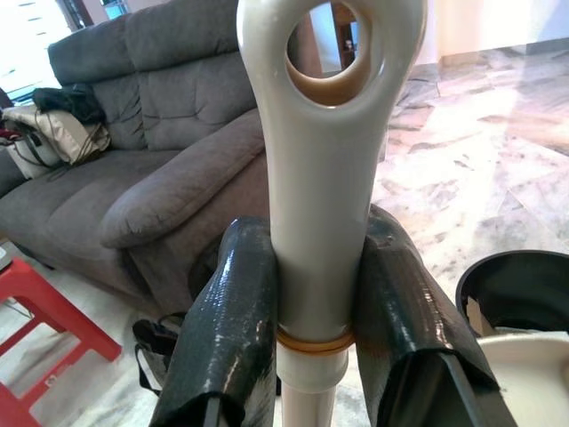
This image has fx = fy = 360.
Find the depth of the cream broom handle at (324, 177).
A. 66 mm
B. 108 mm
A
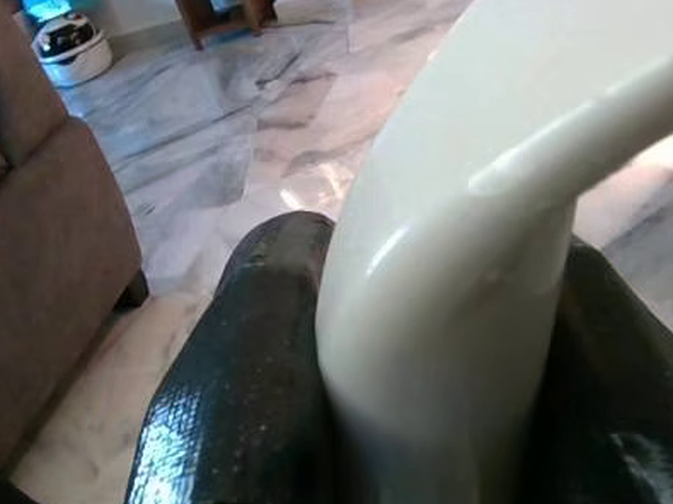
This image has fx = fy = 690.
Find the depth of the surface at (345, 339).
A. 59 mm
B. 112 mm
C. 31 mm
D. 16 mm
A
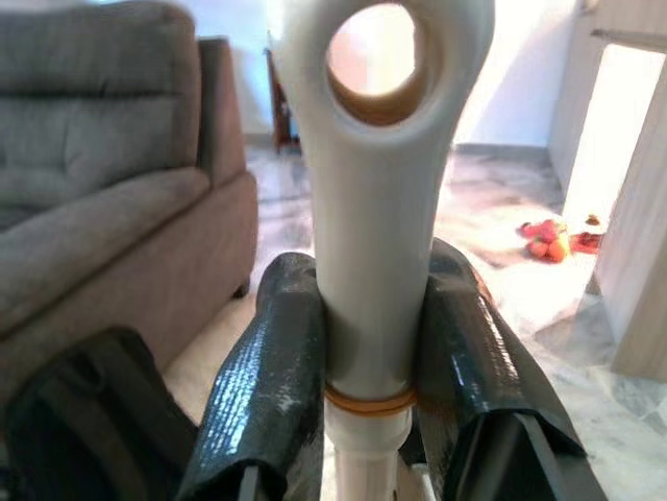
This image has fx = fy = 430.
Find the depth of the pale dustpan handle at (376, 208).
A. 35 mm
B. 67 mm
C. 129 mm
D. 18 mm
B
